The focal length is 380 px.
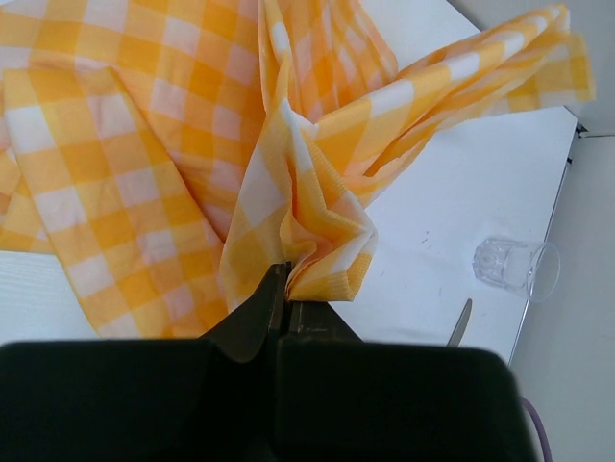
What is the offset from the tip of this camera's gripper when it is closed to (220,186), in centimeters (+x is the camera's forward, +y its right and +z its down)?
(16.7, -6.7, -5.7)

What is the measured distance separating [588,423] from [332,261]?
0.732 meters

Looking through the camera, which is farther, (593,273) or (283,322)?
(593,273)

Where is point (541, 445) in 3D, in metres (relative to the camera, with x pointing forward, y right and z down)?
(0.656, 0.411, 0.369)

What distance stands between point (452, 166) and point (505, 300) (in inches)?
10.81

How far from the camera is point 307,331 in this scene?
8.4 centimetres

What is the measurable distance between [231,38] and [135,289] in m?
0.214

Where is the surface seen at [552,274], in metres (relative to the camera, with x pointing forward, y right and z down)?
(0.526, 0.344, 0.057)

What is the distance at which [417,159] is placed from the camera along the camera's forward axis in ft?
1.572

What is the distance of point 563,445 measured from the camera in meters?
0.631

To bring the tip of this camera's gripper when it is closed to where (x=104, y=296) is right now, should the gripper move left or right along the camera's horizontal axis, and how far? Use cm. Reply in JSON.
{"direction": "left", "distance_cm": 14.4}

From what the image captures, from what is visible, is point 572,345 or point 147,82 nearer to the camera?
point 147,82

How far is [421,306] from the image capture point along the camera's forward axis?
1.724ft

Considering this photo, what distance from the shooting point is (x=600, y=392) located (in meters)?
0.608

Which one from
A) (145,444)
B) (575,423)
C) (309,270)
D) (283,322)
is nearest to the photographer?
(145,444)

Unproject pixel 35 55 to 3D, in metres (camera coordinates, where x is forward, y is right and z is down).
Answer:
(0.252, -0.184, -0.121)

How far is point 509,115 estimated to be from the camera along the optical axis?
56.6cm

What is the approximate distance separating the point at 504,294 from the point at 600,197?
0.266m

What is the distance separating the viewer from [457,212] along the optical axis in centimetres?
53.5

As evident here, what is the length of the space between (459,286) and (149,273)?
0.446 meters

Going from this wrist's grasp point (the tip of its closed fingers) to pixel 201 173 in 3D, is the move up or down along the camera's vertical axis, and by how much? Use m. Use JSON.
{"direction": "up", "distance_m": 0.067}

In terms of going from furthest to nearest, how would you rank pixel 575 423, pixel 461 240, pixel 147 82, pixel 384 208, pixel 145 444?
pixel 575 423 → pixel 461 240 → pixel 384 208 → pixel 147 82 → pixel 145 444

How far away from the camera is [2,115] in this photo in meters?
0.245

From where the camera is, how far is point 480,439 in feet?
0.094

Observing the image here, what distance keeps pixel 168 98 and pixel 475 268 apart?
0.490m

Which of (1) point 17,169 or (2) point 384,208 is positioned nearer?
(1) point 17,169

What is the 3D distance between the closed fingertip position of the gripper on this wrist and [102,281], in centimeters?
19.3
